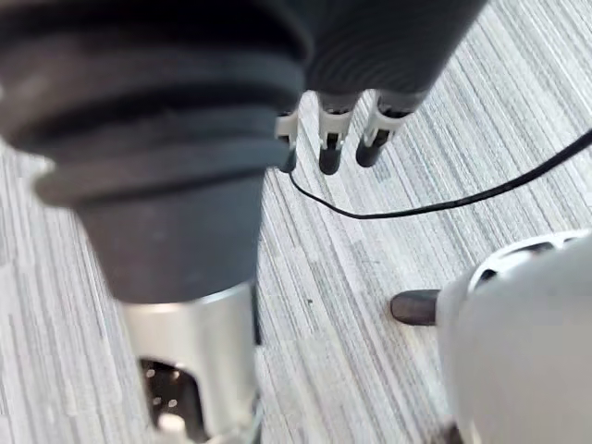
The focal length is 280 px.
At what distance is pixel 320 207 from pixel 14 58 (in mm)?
551

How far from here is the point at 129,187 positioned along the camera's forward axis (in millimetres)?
48

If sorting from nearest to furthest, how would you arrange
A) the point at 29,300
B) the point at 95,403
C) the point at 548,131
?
1. the point at 548,131
2. the point at 95,403
3. the point at 29,300

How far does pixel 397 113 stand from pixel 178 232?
0.310 ft

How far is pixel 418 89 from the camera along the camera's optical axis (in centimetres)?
7.5

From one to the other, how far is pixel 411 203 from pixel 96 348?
0.886 m

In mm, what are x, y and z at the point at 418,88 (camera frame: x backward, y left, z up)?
(-74, -35, 38)

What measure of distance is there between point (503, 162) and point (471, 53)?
23.2cm

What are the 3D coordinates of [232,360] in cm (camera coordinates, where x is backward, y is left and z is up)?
(-6.1, 1.2, -2.8)

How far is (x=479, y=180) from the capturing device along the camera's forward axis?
0.508 meters

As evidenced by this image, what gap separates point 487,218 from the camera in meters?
0.497

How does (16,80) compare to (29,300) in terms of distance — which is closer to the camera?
(16,80)

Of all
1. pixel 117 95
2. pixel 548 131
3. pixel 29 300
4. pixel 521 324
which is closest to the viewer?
pixel 117 95

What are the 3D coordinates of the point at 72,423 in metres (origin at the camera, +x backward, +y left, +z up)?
(-0.764, 0.603, -0.534)

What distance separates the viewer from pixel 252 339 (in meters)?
0.067

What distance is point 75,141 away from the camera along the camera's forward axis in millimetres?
58

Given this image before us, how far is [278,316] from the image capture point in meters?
0.578

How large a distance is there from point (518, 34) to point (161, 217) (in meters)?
0.761

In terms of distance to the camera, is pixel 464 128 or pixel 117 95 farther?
pixel 464 128

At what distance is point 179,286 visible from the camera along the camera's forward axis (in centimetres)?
5.4

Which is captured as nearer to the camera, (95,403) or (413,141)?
(413,141)

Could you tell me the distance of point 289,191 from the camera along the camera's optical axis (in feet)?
2.025

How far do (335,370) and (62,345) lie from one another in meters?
0.819
